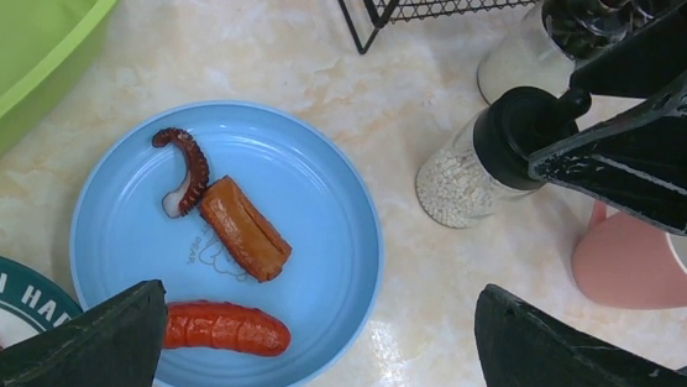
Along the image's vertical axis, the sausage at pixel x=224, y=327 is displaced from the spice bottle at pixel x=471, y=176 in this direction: down.
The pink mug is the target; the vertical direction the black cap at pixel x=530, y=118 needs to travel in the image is down.
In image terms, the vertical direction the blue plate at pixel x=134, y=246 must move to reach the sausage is down.
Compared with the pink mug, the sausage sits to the left in the photo.
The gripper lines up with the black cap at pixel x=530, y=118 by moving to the right.
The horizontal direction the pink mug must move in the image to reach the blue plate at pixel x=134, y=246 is left.
